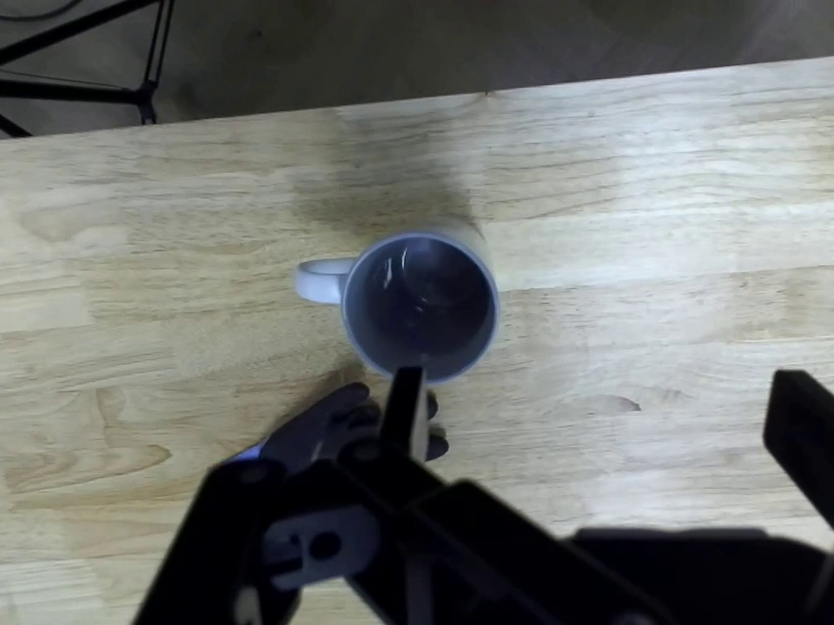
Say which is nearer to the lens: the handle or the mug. handle
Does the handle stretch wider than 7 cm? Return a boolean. false
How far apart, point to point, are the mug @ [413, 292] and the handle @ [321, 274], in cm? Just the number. 10.6
